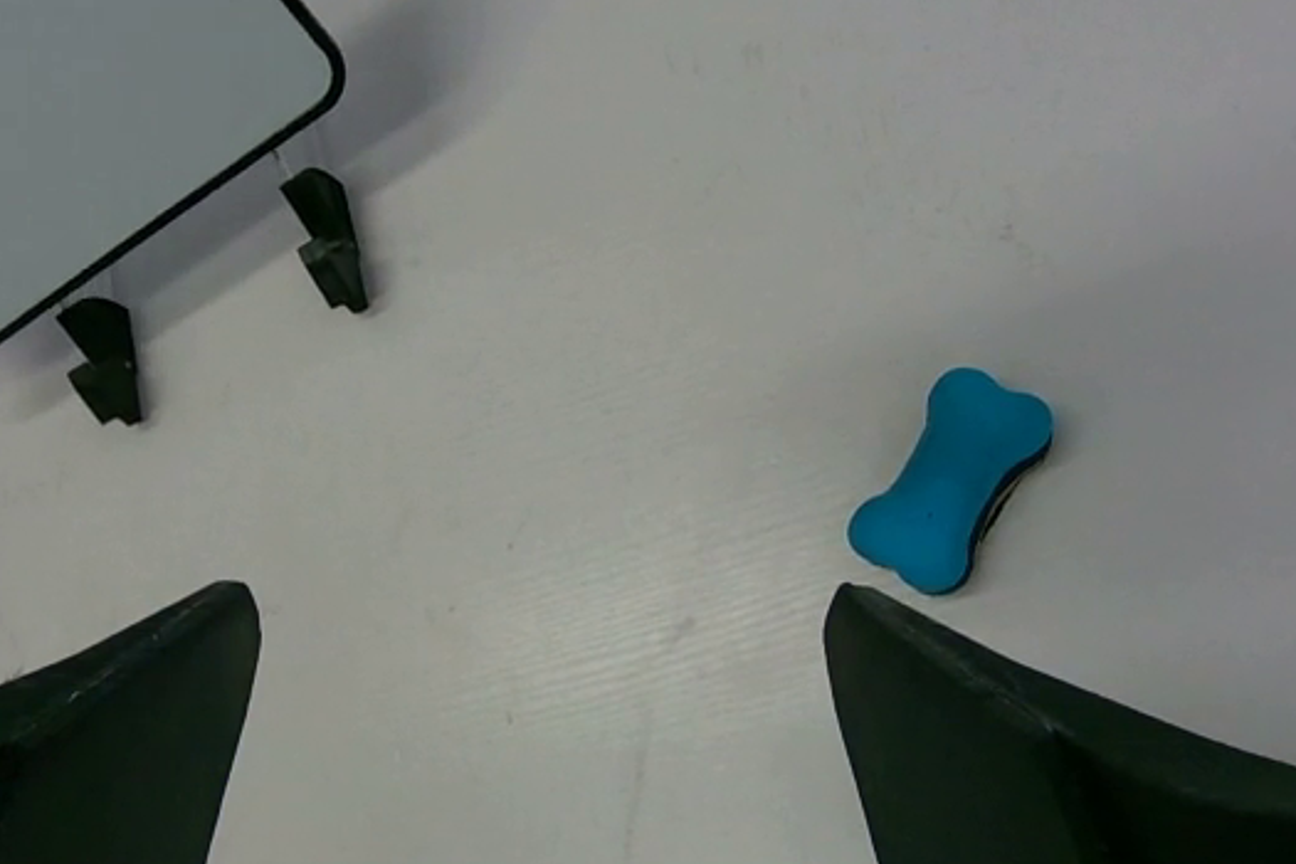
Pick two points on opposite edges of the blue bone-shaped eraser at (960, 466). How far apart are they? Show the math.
Real span ≈ 6.7 cm
Opposite edges: (896, 571), (1008, 391)
Span in pixels = √((1008 - 896)² + (571 - 391)²) = 212 px
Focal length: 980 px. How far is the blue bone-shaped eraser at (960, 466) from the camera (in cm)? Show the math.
Depth = focal length · real span / span in pixels = 980 · 6.7 / 212 = 31.0 cm
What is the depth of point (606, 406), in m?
0.389
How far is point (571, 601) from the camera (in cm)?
37.9
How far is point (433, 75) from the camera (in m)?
0.462
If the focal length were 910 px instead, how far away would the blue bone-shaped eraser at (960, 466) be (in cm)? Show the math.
Depth = focal length · real span / span in pixels = 910 · 6.7 / 212 = 28.8 cm
